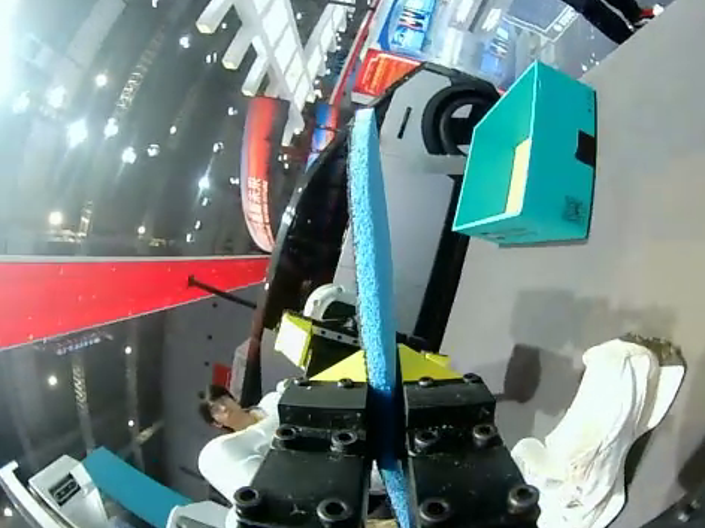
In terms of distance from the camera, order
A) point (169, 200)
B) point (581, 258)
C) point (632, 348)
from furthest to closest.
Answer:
1. point (169, 200)
2. point (581, 258)
3. point (632, 348)

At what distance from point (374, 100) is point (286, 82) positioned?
449.8 centimetres

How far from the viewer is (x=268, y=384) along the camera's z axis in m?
2.89

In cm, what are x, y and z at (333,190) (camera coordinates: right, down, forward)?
(-17.2, -65.4, 276.6)

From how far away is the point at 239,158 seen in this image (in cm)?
634.6

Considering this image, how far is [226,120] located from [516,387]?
685.2 cm

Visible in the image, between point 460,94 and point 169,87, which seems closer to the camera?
point 460,94

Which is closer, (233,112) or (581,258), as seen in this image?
(581,258)

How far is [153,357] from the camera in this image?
5665 mm

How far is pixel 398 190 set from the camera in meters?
2.70

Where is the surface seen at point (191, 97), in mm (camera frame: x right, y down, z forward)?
(-3120, -2997, 4811)

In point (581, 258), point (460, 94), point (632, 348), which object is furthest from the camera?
point (460, 94)

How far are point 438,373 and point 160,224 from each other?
20.820 ft

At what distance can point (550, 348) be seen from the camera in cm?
44.8

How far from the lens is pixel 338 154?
2678mm

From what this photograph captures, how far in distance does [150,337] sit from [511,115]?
7033mm

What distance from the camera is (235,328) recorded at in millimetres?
6264

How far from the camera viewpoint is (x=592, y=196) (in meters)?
0.41

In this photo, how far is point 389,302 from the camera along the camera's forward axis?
9.2 cm

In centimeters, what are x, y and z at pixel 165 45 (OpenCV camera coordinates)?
(-340.2, -359.6, 378.3)

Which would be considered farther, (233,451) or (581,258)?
(233,451)

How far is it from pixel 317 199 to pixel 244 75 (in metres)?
4.93

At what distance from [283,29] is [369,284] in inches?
307.95
